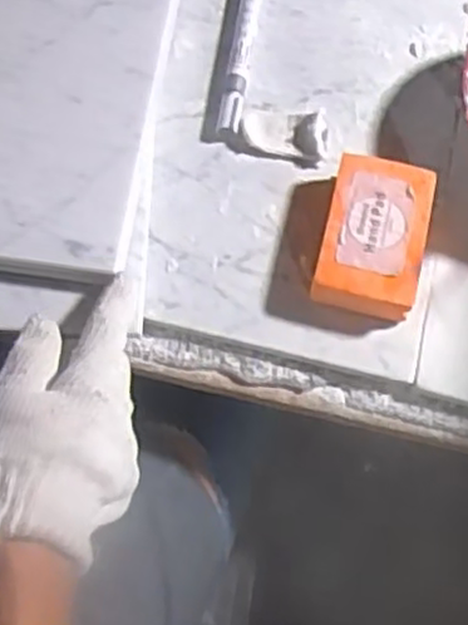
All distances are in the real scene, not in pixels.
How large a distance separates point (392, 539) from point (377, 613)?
4.19 inches

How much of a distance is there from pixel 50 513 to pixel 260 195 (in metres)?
0.240

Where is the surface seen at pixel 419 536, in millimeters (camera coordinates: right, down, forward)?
(263, 317, 1216)

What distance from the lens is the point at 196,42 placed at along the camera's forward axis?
1.877 feet

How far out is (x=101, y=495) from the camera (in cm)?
42.0

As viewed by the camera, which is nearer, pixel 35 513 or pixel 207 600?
pixel 35 513

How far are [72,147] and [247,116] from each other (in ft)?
0.403

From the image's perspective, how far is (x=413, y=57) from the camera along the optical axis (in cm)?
57.2

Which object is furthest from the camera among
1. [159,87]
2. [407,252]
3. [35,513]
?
[159,87]

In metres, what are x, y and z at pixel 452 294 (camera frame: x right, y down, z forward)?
(0.132, -0.012, 0.505)

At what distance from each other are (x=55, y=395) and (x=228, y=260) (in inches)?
5.90

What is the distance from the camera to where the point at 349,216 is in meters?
0.487

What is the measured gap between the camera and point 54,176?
0.496m

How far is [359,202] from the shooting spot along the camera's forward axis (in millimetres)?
490

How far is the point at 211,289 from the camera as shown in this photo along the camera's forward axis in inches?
19.83

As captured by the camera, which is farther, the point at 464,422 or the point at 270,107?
the point at 270,107

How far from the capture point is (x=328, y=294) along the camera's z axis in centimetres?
49.8

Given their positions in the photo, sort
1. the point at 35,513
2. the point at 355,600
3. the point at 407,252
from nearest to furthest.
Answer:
the point at 35,513 → the point at 407,252 → the point at 355,600

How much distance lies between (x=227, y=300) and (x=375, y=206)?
0.348 ft

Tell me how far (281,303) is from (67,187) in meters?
0.150

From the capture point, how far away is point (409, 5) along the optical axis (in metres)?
0.591

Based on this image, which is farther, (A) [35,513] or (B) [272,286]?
(B) [272,286]

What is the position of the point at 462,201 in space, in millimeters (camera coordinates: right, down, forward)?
(146, -72, 527)
